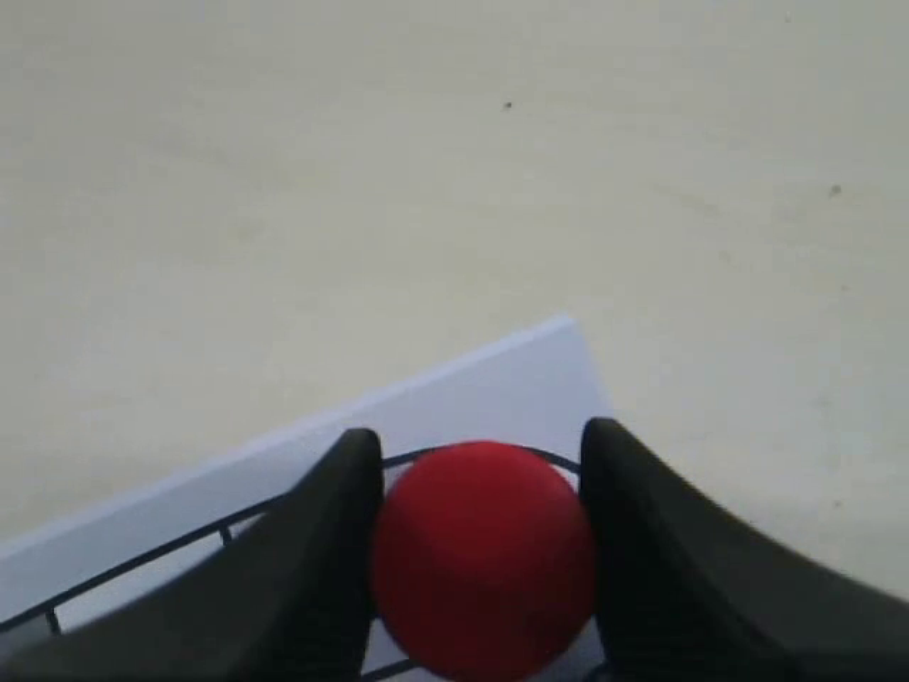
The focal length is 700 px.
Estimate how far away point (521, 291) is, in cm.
19.3
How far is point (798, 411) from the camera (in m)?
0.180
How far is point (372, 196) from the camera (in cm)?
20.3
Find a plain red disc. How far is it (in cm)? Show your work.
Location: (485, 571)
Opposite edges: (372, 561), (594, 561)
Span in pixels = 594 - 372 = 222 px
Actual span ≈ 3.2 cm
Depth = focal length × actual span / span in pixels = 700 × 3.2 / 222 = 10.1 cm
